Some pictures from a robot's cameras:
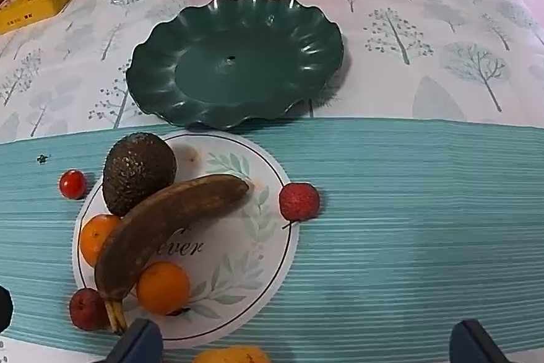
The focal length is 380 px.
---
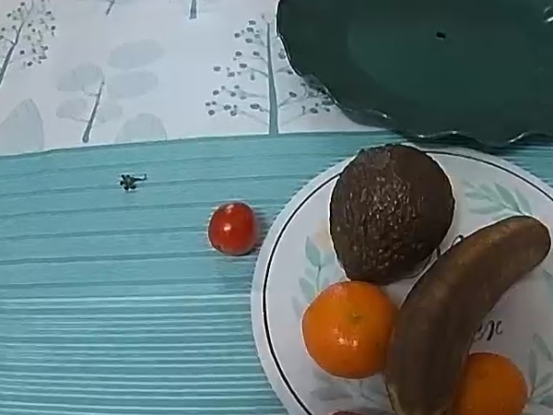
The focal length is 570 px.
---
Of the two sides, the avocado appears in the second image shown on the right.
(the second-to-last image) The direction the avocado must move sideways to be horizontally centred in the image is right.
